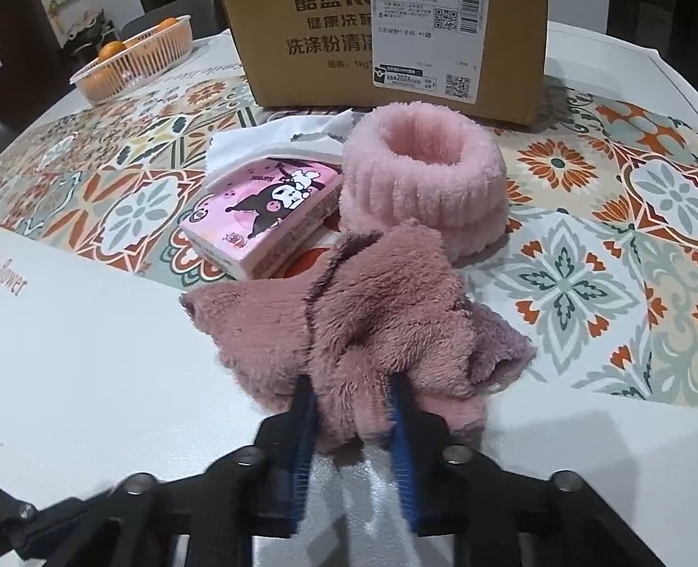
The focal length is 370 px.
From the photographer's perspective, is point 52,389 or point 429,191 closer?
point 429,191

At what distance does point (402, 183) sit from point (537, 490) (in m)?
0.110

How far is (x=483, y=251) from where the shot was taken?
0.544 ft

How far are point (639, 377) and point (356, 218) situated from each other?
14.2cm

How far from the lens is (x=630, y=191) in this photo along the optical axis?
0.176m

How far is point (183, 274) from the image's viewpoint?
0.190m

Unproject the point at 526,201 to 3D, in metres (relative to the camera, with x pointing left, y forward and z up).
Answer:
(-0.096, 0.181, 0.044)

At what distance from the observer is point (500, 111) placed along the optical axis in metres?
0.215

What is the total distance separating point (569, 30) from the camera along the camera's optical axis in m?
0.385

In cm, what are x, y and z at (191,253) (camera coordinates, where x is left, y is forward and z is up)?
(9.0, 19.9, 1.7)

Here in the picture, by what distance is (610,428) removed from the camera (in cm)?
10.6

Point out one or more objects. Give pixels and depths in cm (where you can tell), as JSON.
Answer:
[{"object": "fuzzy mauve cloth", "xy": [382, 318], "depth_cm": 11.3}, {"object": "loose white tissue", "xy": [260, 137]}, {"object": "pink cartoon tissue pack", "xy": [262, 215], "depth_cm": 16.3}, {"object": "fluffy pink headband", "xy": [422, 173], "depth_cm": 13.2}, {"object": "patterned runner", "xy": [676, 245]}, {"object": "cardboard box", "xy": [321, 34], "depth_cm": 21.5}]

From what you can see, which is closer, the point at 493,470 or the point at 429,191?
the point at 493,470

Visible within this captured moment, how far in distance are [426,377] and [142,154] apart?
1.084ft

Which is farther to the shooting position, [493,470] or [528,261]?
[528,261]

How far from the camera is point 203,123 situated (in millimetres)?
308

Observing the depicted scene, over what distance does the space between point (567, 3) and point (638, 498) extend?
1447mm

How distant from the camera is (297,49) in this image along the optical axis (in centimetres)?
23.2
